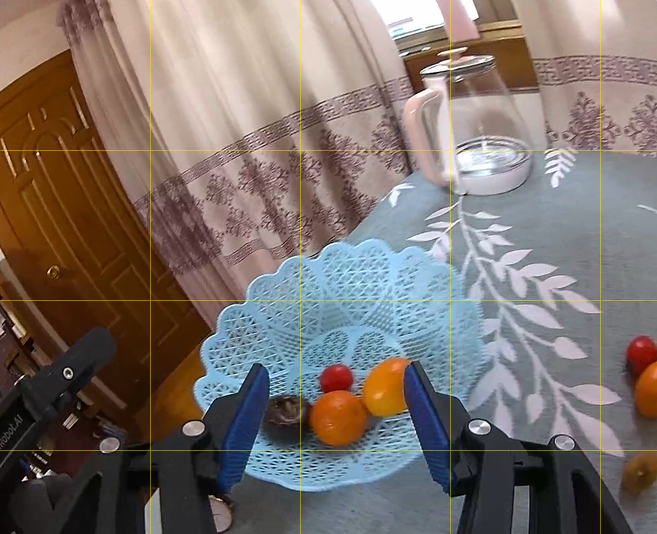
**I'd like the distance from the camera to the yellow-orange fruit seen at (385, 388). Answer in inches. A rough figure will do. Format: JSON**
{"value_in": 7}

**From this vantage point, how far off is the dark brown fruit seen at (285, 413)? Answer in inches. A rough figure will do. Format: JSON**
{"value_in": 8}

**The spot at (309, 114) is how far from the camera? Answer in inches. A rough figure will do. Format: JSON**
{"value_in": 27}

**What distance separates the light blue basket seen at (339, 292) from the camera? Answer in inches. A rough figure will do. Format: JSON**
{"value_in": 12}

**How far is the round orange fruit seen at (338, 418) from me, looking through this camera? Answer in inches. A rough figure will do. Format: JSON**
{"value_in": 7}

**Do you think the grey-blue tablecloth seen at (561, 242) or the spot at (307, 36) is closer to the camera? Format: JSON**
{"value": "grey-blue tablecloth seen at (561, 242)"}

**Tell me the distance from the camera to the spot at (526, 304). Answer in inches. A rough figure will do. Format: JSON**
{"value_in": 9}

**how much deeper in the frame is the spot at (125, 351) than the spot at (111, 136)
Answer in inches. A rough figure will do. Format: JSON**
{"value_in": 14}

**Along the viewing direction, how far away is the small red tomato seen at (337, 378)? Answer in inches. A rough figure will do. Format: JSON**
{"value_in": 8}

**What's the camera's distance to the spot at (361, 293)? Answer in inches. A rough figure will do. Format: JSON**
{"value_in": 11}

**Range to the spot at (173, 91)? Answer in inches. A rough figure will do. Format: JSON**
{"value_in": 35}

